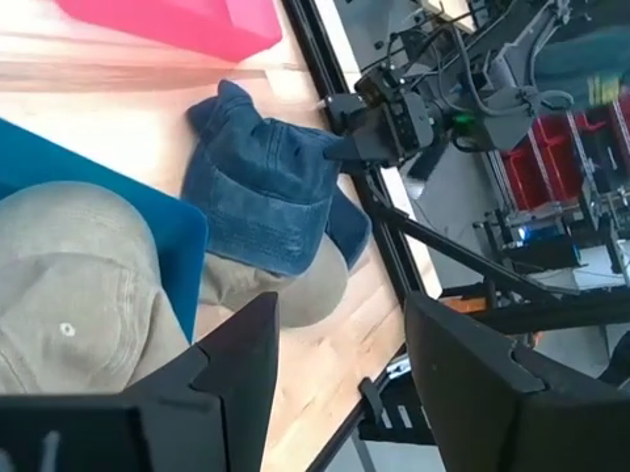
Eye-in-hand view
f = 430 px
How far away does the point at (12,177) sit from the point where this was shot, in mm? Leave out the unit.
308
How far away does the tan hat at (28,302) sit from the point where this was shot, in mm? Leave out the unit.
209
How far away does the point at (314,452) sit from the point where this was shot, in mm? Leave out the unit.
496
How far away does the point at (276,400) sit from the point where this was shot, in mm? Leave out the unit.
471
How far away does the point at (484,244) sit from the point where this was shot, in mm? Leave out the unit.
4119
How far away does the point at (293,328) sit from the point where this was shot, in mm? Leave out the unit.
522
